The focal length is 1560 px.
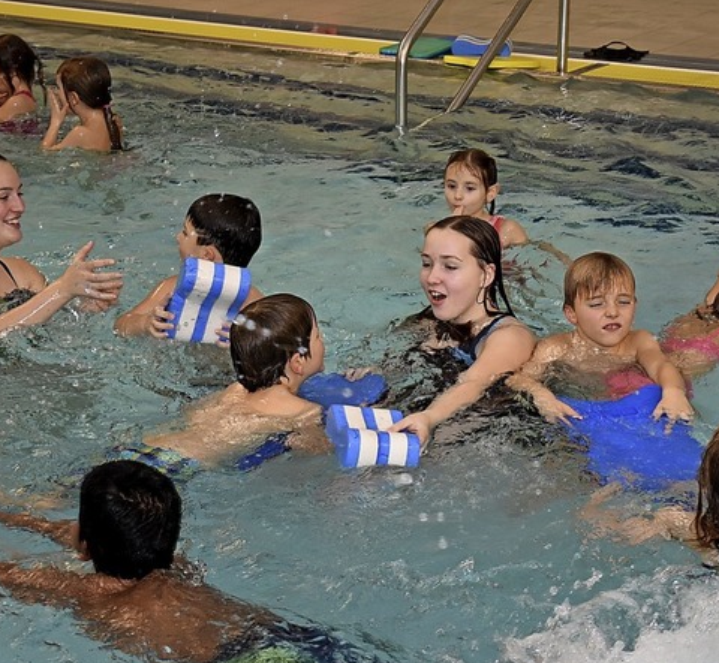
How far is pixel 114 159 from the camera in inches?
276

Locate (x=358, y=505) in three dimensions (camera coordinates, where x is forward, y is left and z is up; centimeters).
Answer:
(407, 0, -45)

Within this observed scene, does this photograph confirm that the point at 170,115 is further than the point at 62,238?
Yes

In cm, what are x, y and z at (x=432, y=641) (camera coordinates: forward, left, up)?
(352, -16, -70)

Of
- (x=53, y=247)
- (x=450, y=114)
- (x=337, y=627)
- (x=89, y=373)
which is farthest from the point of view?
(x=450, y=114)

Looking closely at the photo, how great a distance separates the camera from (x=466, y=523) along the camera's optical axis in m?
4.00

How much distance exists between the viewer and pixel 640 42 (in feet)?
27.3

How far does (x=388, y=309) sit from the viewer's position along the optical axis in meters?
5.57

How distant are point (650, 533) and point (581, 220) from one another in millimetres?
2692

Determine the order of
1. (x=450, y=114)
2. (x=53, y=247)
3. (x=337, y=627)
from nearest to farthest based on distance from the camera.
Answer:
(x=337, y=627) < (x=53, y=247) < (x=450, y=114)

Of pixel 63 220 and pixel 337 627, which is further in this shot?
pixel 63 220

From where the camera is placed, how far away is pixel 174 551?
345 cm

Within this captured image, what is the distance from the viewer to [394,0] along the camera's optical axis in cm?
968

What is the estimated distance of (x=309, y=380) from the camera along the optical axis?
445 cm

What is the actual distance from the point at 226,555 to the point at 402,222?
2728 millimetres

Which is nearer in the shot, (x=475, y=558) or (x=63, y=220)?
(x=475, y=558)

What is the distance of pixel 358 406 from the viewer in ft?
14.1

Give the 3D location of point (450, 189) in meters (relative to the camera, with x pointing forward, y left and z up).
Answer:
(5.49, -0.32, 0.50)

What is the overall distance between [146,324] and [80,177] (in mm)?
2220

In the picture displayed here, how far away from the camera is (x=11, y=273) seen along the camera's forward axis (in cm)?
504

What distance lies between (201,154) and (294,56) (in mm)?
1429

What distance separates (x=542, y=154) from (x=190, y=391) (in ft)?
9.39

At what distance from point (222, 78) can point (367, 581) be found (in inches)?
194
